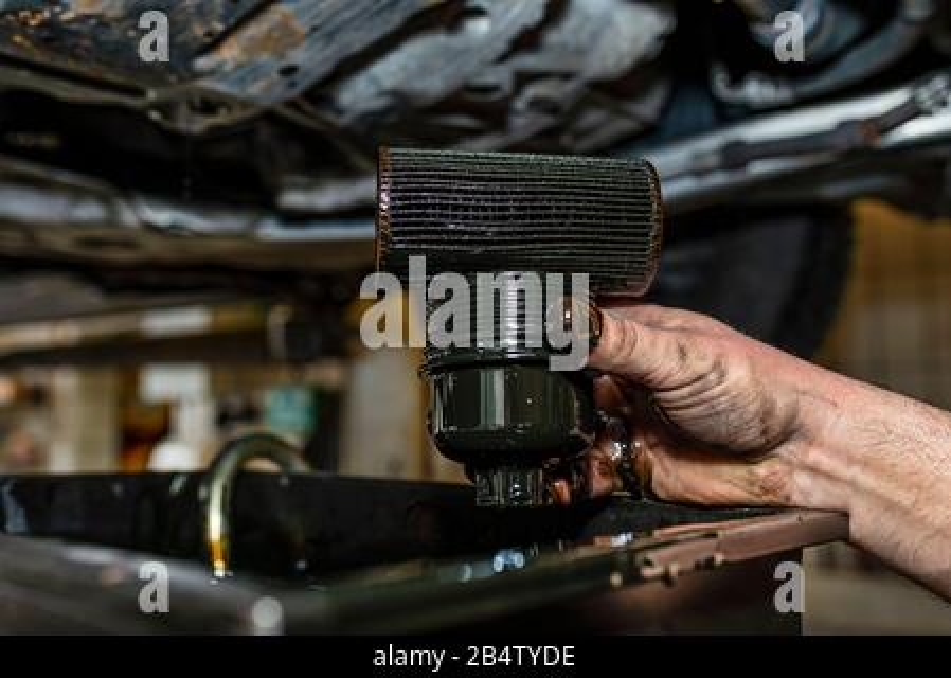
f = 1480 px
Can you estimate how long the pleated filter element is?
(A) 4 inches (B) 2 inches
(A)
